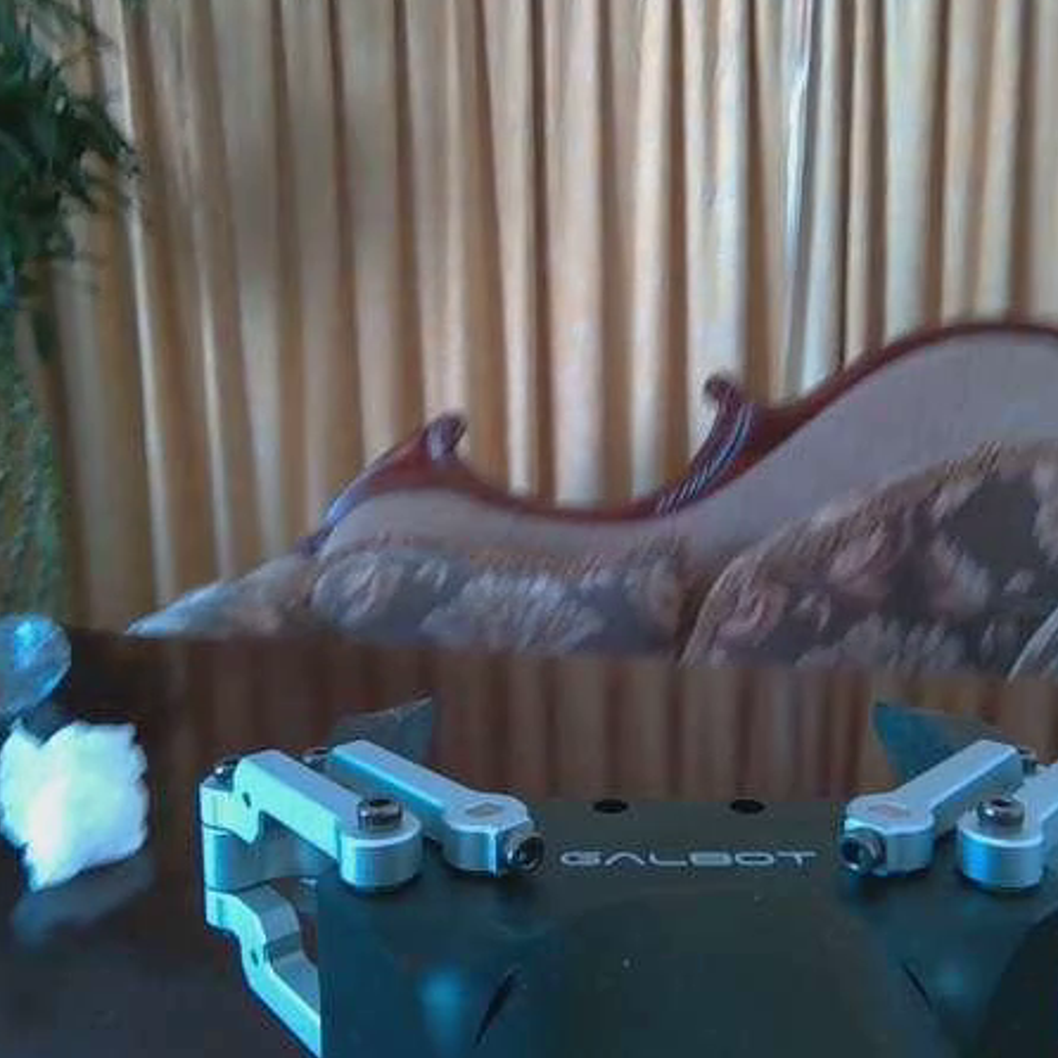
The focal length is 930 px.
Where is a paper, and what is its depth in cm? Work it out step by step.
Pixel: (69, 793)
Edges: (65, 728), (77, 874)
Size in pixels = sqrt((77 - 65)^2 + (874 - 728)^2) = 146 px
Real size: about 7.1 cm
Depth = focal length * real size / size in pixels = 930 * 7.1 / 146 = 45.2 cm
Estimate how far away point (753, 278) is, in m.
2.283
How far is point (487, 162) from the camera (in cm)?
235.9
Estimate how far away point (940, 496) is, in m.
1.521
